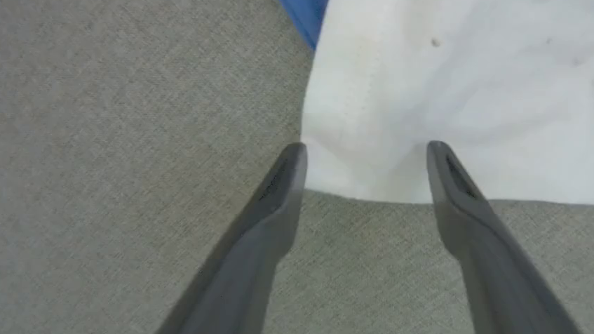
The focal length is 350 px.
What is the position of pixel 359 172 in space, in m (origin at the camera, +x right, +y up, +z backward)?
(0.022, -0.002, -0.119)

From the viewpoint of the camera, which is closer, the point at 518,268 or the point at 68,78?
the point at 518,268

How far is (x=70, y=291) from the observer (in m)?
0.18

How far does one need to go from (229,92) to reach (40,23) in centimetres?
8.3

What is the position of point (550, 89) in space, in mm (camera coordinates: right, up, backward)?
(87, 26, -103)

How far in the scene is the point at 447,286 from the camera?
0.14 m

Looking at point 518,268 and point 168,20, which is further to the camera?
point 168,20

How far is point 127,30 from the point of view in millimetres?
134

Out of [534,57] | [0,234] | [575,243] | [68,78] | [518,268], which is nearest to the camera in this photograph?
[518,268]

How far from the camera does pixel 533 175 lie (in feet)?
0.38

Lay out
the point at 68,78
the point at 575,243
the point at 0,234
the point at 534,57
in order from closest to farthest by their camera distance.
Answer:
the point at 534,57 → the point at 575,243 → the point at 68,78 → the point at 0,234

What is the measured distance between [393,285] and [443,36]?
10.0 centimetres

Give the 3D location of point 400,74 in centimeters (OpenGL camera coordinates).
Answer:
(3.3, 3.0, -10.3)

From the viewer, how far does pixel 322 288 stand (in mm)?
149

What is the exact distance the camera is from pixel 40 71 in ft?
0.49

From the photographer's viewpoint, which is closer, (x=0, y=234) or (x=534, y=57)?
(x=534, y=57)

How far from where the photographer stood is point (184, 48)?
0.13 metres

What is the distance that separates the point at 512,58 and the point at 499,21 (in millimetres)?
13

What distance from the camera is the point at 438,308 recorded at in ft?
0.47

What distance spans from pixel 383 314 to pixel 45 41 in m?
0.18

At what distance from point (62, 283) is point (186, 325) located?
0.499 feet

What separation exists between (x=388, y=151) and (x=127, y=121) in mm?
103

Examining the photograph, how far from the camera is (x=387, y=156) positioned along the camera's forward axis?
0.12 meters
